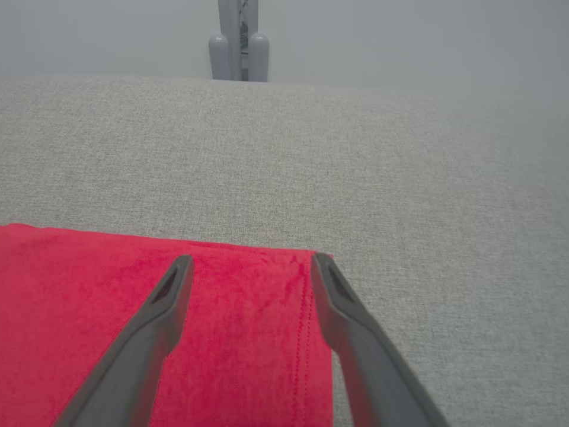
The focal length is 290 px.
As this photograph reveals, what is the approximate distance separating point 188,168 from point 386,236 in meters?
0.143

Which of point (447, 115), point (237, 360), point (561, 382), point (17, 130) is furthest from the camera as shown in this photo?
point (447, 115)

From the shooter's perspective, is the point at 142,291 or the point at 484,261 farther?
the point at 484,261

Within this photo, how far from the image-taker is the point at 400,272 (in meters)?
0.188

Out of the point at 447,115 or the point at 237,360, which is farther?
the point at 447,115

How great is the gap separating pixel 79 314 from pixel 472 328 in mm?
216

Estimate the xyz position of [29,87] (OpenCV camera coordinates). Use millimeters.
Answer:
(-249, -124, 254)

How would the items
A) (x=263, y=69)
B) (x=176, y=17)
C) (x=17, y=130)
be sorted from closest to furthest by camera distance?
1. (x=17, y=130)
2. (x=176, y=17)
3. (x=263, y=69)

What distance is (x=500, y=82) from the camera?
64.7cm

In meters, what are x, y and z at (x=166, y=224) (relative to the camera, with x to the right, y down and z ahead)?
(-0.075, 0.007, 0.180)

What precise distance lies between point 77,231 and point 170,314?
13.1 centimetres

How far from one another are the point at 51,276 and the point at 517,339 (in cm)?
26.6

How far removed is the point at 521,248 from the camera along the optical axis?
0.211 meters

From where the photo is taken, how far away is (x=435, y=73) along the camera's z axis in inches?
24.81

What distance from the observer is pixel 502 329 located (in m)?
0.181

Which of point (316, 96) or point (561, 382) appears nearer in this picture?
point (561, 382)

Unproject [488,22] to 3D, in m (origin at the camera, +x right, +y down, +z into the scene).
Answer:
(0.355, -0.333, 0.544)

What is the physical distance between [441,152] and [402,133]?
34mm

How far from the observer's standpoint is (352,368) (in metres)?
0.072

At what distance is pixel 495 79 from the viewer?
2.106ft

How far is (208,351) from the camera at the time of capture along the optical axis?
0.478 feet

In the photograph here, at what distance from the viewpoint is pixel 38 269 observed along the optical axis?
15.0 cm

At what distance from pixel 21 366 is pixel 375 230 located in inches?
8.30
